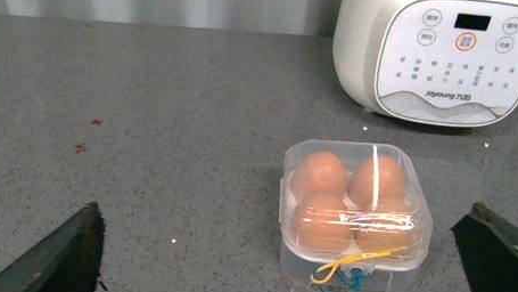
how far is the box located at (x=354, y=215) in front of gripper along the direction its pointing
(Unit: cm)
14.4 centimetres
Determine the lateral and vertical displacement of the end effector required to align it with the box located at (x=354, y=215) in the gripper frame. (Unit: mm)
Right: 65 millimetres; down: 125 millimetres
